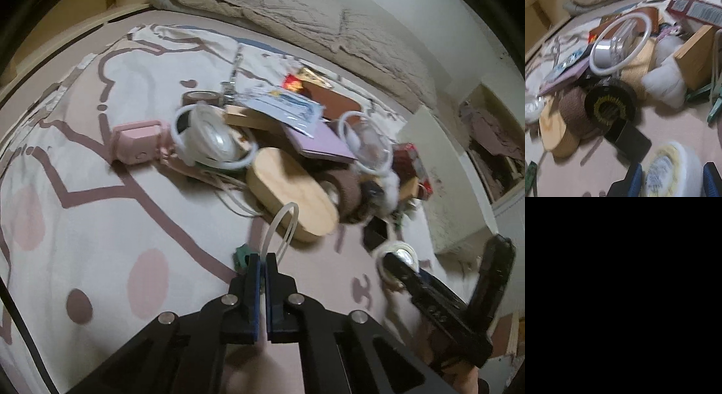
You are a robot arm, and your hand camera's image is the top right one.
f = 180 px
> Could you figure out which of the wooden block located at (695, 58) and point (555, 142) is farther away?
My answer is point (555, 142).
> Estimate how far from the lens point (642, 133) is. [millimeters]
Approximately 147 mm.
> If you measured from the camera, how much farther would point (571, 117) be than point (678, 64) (millimeters)?
It's 42 mm deeper.
> Quick one: point (637, 35) nearer the lens than point (619, 48)? Write 1 for yes and 0 for no.
0
> the depth at point (654, 132) (millimeters)?
Somewhere near 140 mm.
